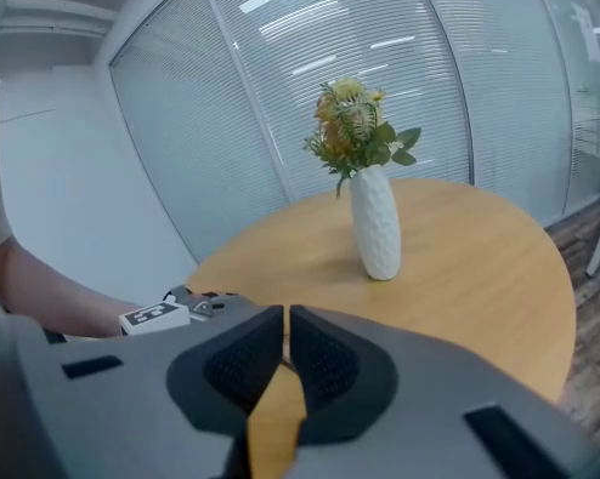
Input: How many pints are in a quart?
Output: Two pints
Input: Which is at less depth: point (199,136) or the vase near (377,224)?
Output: vase near (377,224)
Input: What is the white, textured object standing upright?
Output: A vase
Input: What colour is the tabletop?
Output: Light wood brown
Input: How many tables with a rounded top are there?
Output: There is one table with a rounded top.
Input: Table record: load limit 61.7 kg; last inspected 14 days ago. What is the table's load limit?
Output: The table's load limit is 61.7 kg.
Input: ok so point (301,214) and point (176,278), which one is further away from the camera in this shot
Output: point (176,278)
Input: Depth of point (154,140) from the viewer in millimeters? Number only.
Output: 965
